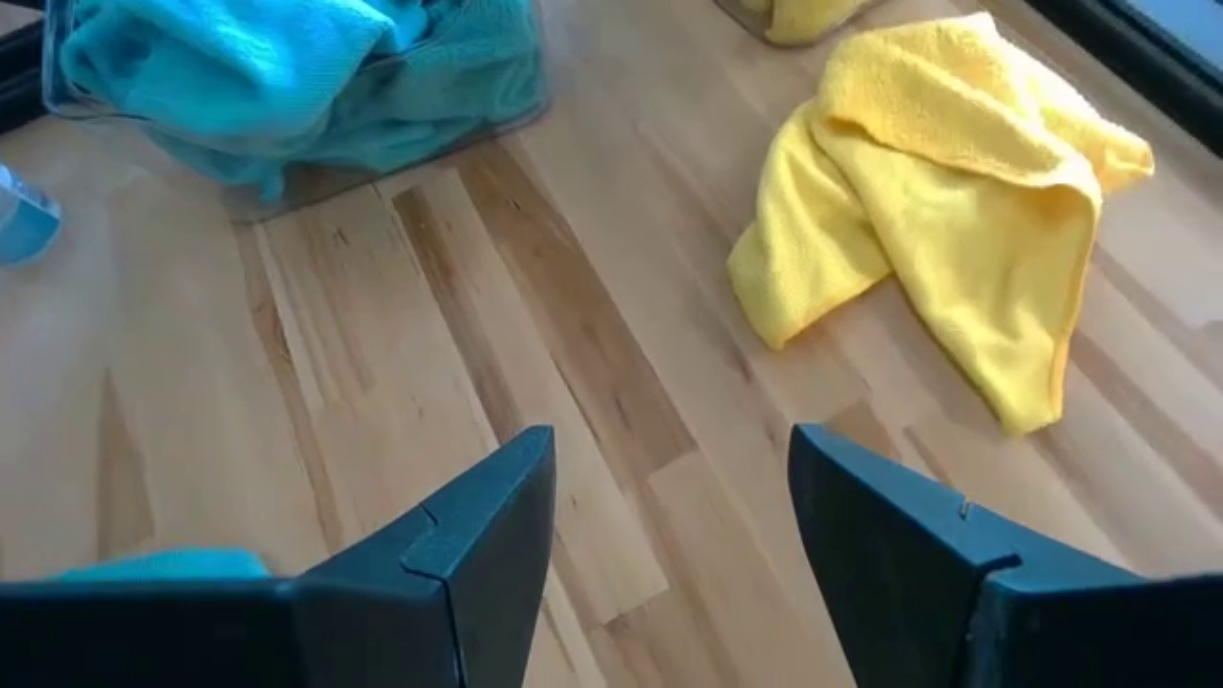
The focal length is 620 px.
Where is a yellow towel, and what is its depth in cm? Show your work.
Location: (944, 165)
Endpoints: (775, 141), (1088, 259)
Span in pixels = √((1088 - 775)² + (259 - 141)²) = 335 px
Actual span ≈ 16.0 cm
Distance = focal length × actual span / span in pixels = 620 × 16.0 / 335 = 29.6 cm
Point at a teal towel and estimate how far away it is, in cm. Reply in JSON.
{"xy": [193, 562], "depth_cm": 29.8}
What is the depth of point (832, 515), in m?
0.09
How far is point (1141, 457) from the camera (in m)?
0.28
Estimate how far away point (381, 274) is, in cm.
36.6
